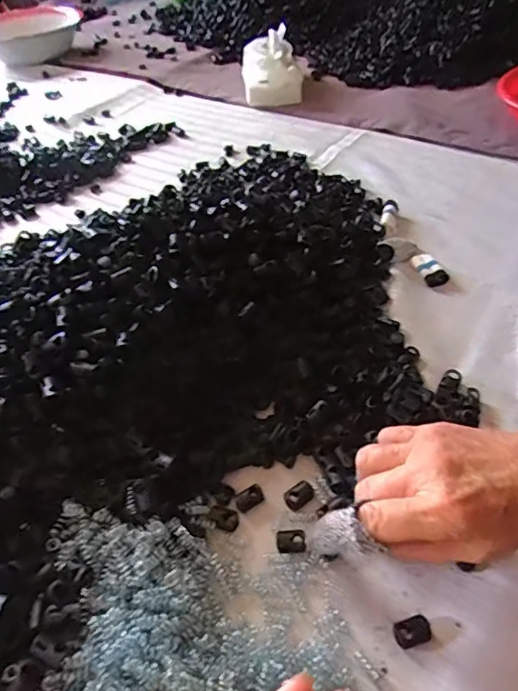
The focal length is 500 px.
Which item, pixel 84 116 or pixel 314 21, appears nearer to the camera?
pixel 84 116

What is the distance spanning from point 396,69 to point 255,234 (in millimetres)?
534

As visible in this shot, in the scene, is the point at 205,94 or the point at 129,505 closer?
the point at 129,505

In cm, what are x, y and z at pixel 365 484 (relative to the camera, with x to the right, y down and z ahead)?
(6.3, 8.2, 29.8)

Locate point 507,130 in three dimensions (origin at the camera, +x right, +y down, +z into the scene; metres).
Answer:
(0.307, -0.267, 0.623)

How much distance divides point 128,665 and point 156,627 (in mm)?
22

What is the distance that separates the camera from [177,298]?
1.276 ft

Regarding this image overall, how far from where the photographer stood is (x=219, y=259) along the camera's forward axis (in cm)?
41.8

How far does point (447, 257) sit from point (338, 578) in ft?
1.081

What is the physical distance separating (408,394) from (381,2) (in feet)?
2.955

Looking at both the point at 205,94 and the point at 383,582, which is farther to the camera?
the point at 205,94

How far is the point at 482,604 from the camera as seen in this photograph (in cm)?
28.8

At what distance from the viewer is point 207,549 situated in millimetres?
316

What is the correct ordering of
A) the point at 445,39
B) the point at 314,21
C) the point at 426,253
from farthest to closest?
the point at 314,21 > the point at 445,39 > the point at 426,253

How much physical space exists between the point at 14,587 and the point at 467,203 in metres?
0.542

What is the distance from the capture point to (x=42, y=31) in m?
1.086

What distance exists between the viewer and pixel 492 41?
71.9cm

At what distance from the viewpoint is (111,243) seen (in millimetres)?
409

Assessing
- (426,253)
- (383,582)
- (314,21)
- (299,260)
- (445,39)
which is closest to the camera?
(383,582)

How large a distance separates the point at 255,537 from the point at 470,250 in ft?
1.142

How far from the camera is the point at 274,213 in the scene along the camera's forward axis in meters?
0.467

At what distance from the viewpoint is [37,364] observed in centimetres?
34.1

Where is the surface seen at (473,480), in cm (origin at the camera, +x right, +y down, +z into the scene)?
(11.3, 7.1, 26.5)
